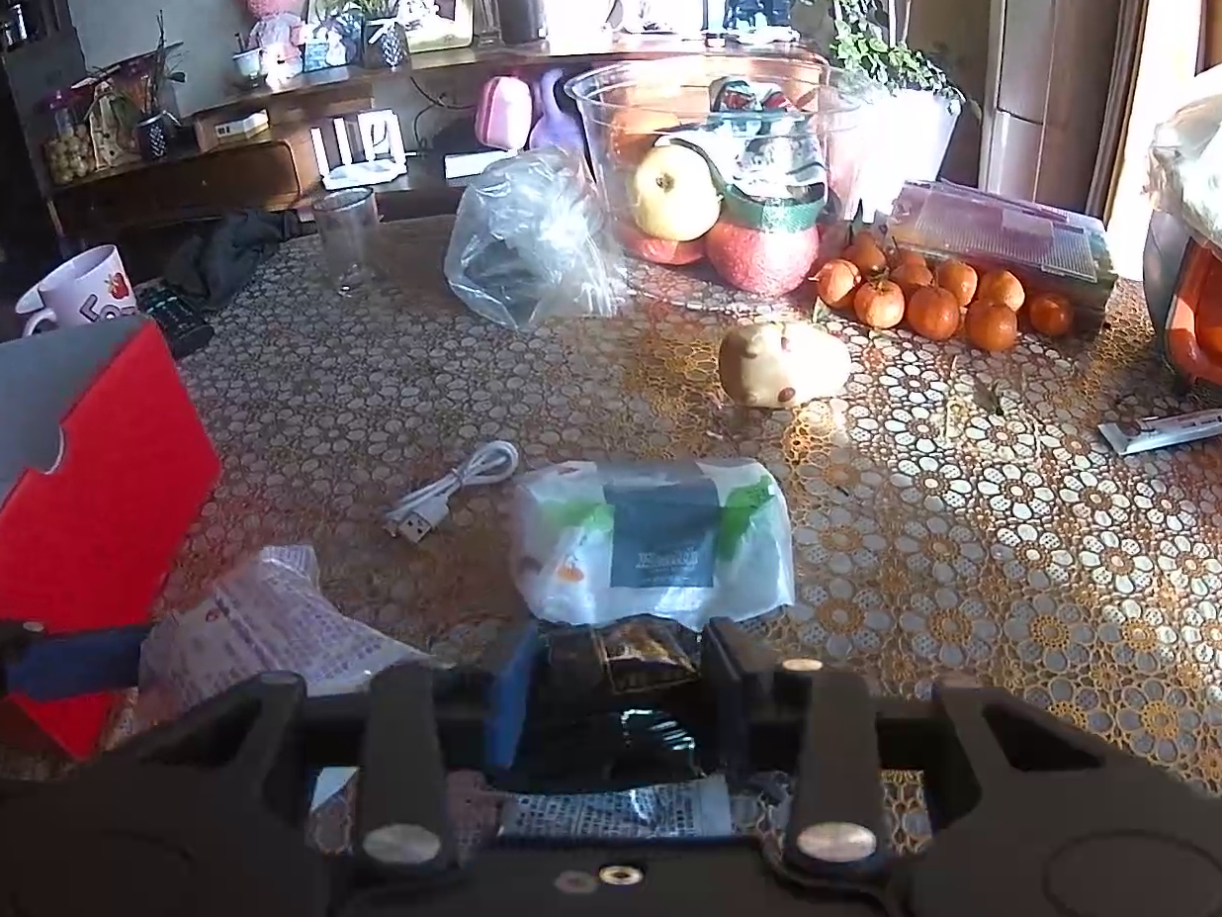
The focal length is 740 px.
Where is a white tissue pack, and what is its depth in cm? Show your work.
Position in the image: (650, 542)
Edge pixels: (512, 547), (791, 543)
Size in the image = √((791 - 512)² + (547 - 543)²) = 279 px
Real size ≈ 11.2 cm
Depth = focal length × real size / size in the image = 740 × 11.2 / 279 = 29.7 cm
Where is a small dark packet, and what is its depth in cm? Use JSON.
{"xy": [625, 656], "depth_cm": 12.5}
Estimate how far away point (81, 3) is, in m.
1.728
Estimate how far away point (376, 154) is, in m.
1.886
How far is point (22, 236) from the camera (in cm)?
203.8
